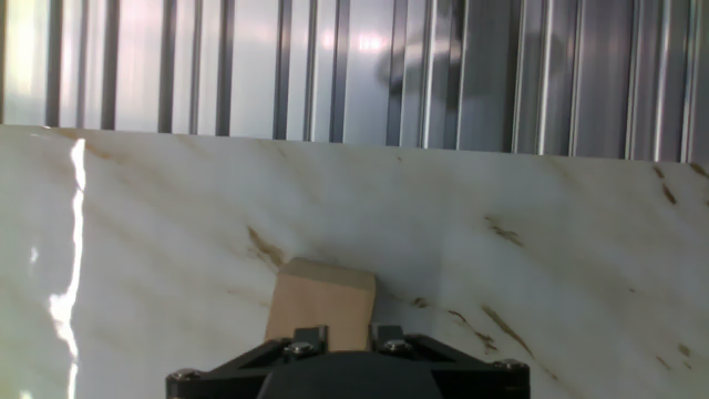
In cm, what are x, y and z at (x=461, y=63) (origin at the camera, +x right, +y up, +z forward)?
(7.2, 9.2, 35.0)

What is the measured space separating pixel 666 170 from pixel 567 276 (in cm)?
9.9

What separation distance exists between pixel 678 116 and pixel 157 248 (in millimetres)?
373

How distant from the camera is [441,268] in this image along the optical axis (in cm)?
34.7

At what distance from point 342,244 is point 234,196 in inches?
3.26

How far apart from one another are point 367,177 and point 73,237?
8.22 inches

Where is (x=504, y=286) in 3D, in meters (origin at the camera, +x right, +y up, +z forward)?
(0.101, -0.063, 0.347)

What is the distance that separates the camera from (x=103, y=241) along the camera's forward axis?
0.351m

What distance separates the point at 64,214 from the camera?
0.351 meters

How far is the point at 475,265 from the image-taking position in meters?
0.347

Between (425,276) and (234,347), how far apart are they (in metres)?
0.142

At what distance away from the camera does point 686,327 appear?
344mm

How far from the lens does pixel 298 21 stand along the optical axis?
35.2 centimetres

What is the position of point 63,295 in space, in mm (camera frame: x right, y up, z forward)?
(-205, -70, 351)

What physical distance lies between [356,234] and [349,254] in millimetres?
15

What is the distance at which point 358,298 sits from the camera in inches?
11.46

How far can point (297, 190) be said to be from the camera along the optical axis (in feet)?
1.145

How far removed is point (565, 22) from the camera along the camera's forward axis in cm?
34.9
